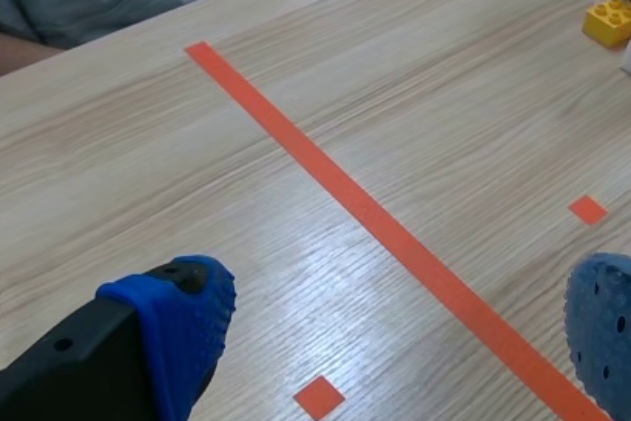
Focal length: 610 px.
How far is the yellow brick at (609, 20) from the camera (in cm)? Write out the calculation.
Physical size: about 3.9 cm
Endpoints: (600, 42), (619, 0)
Size in pixels = sqrt((619 - 600)^2 + (42 - 0)^2) = 46 px
Distance = focal length * physical size / size in pixels = 610 * 3.9 / 46 = 51.7 cm
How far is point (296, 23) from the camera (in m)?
0.54
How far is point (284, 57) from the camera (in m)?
0.51
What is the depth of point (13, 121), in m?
0.47
